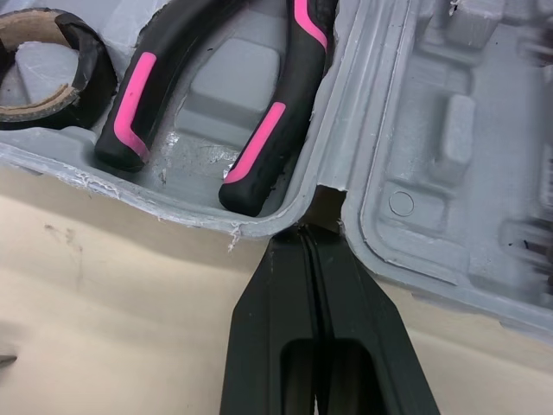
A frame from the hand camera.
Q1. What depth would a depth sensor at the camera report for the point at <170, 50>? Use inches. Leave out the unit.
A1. 4.1

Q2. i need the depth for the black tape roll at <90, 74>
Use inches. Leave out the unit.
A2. 4.1

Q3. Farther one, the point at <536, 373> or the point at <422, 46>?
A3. point at <422, 46>

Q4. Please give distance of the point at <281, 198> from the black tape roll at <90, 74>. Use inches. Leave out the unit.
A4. 2.7

